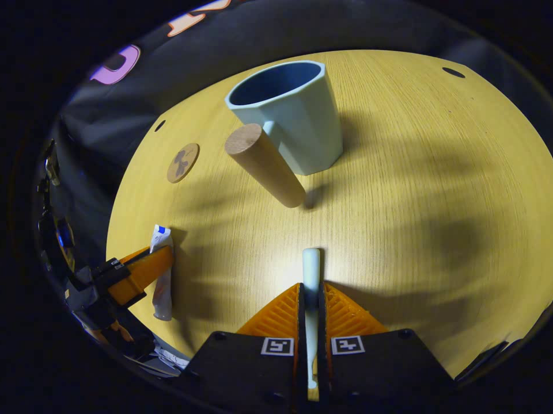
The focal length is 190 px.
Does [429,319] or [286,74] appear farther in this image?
[286,74]

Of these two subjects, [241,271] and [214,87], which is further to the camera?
[214,87]

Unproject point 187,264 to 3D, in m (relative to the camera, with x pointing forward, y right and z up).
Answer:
(0.204, -0.116, -0.079)

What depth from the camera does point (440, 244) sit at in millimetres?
97

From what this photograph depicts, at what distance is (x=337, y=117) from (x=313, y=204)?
86mm

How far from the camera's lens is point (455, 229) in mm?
94

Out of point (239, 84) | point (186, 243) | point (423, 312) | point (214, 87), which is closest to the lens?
point (423, 312)

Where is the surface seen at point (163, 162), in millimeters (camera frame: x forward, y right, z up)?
(333, -249, 107)

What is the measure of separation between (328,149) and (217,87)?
47.7 centimetres

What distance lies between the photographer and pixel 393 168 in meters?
0.136

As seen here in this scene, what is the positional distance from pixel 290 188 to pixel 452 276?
0.149 meters

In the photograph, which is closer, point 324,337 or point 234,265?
point 324,337

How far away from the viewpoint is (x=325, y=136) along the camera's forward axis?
0.127m

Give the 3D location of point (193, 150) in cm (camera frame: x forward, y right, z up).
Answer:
(28.1, -14.7, 10.8)

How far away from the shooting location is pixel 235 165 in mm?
222

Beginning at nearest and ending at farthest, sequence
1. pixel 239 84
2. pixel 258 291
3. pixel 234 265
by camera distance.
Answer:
pixel 239 84
pixel 258 291
pixel 234 265

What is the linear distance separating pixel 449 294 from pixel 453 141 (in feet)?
0.561

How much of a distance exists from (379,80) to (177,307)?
47.1 centimetres

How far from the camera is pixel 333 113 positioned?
113 millimetres

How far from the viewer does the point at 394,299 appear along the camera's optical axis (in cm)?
10.1

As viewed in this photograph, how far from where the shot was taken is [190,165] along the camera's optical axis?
265 millimetres

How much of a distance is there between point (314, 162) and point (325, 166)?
15 millimetres

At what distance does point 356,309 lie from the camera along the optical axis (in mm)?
85
